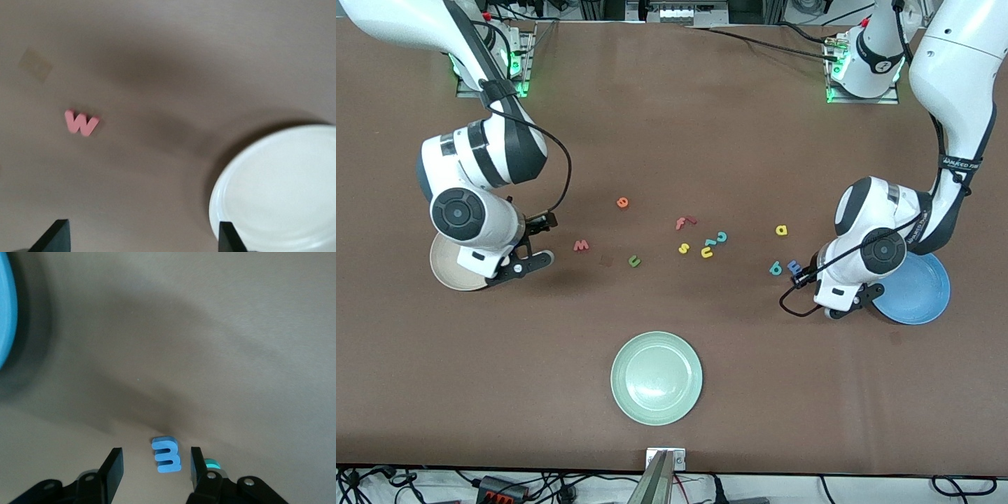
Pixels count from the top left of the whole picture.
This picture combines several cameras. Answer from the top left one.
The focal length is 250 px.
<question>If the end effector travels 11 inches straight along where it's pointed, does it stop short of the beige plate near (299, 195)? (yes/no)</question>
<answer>No</answer>
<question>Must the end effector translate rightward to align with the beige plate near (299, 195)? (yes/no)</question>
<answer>Yes</answer>
